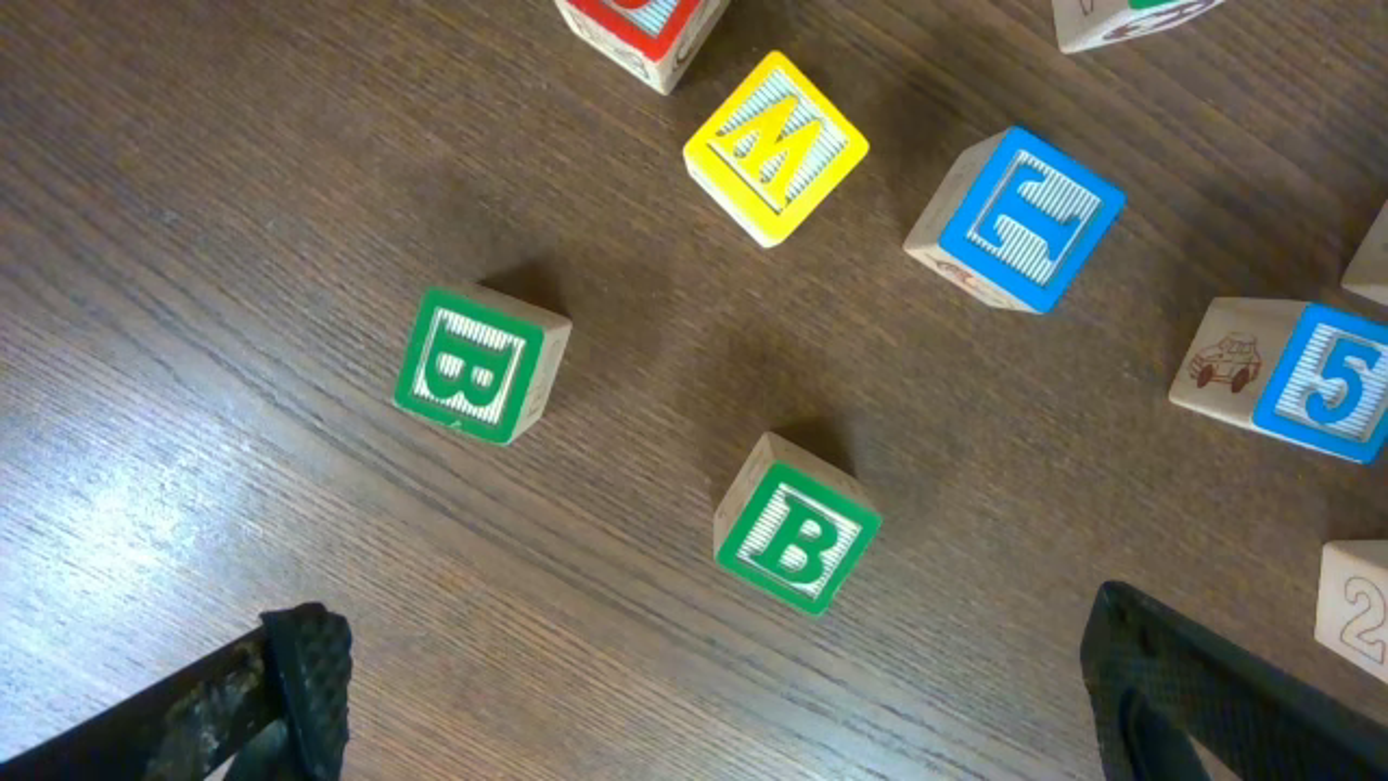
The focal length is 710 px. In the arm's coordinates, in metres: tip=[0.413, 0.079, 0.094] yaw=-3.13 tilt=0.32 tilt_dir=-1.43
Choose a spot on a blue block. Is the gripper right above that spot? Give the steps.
Blue block: at (1324, 404)
Spot straight below the gripper: (707, 462)
Gap right in the picture ~ 0.138 m
Gap up in the picture ~ 0.023 m
Picture right, in the arm's axes = (cos(yaw), sin(yaw)) = (cos(-3.13), sin(-3.13)) = (-1.000, -0.012)
Picture up, in the arm's axes = (-sin(yaw), cos(yaw)) = (0.012, -1.000)
Move = gap right * picture right + gap up * picture up = 0.138 * (-1.000, -0.012) + 0.023 * (0.012, -1.000) = (-0.138, -0.025) m
Goal = tip + move = (0.413, 0.079) + (-0.138, -0.025) = (0.275, 0.054) m
Distance to move = sqrt((-0.138)**2 + (-0.025)**2) = 0.140 m
Lined up (within 0.02 m)? 0.140 >= 0.02, so no
